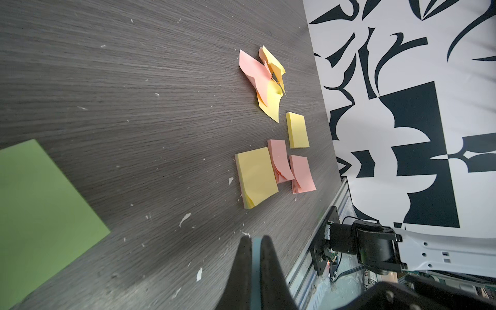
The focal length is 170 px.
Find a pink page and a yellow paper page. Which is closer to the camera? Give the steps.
Pink page: pixel (278, 153), depth ≈ 32.8 cm
Yellow paper page: pixel (297, 128), depth ≈ 40.6 cm
Compare the depths: 32.8 < 40.6
Answer: pink page
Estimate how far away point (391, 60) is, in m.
0.56
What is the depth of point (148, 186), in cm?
16.2
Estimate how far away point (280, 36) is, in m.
0.43
